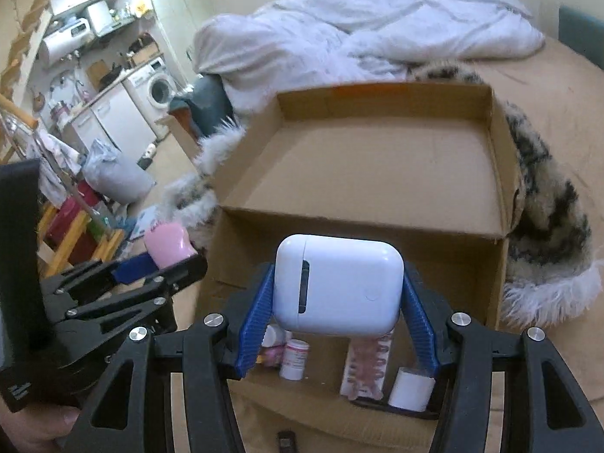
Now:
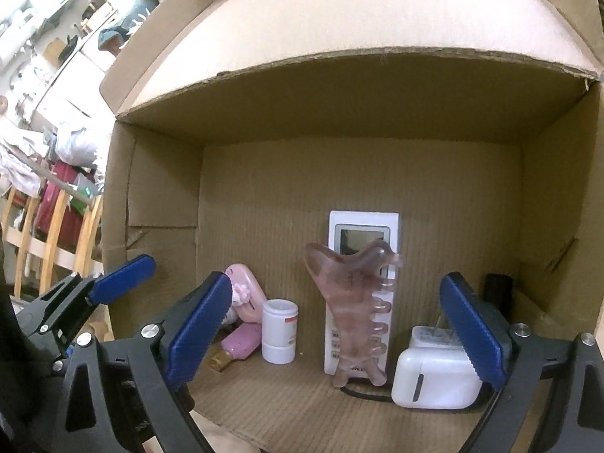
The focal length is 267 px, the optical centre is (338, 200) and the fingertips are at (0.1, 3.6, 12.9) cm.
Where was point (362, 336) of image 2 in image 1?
[370, 367]
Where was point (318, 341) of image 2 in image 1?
[332, 372]
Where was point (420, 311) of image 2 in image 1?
[405, 359]
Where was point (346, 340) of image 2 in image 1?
[360, 370]
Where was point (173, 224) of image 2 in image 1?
[241, 285]
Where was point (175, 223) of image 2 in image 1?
[242, 285]
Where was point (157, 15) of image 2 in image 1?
[251, 134]
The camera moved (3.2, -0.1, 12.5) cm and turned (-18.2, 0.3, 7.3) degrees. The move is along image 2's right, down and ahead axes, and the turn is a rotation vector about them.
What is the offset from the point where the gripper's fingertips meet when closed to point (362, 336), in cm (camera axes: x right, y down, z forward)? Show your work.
Same point in image 1: (370, 367)
Lens distortion: too large to triangulate
Depth by eye ≈ 15.0 cm
Right of the camera ≈ 1.5 cm
Down from the camera ≈ 8.5 cm
From the fingertips = (right, down, depth) - fingertips = (1.5, 8.5, 15.0) - (0.1, 3.6, 12.9) = (1.4, 4.9, 2.1) cm
Between the fingers? no
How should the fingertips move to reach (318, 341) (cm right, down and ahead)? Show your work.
Same point in image 1: (332, 372)
Lens distortion: too large to triangulate
Depth by eye ≈ 18.4 cm
Right of the camera ≈ -1.6 cm
Down from the camera ≈ 10.8 cm
From the fingertips = (right, down, depth) - fingertips = (-1.6, 10.8, 18.4) - (0.1, 3.6, 12.9) = (-1.7, 7.2, 5.5) cm
Between the fingers? no
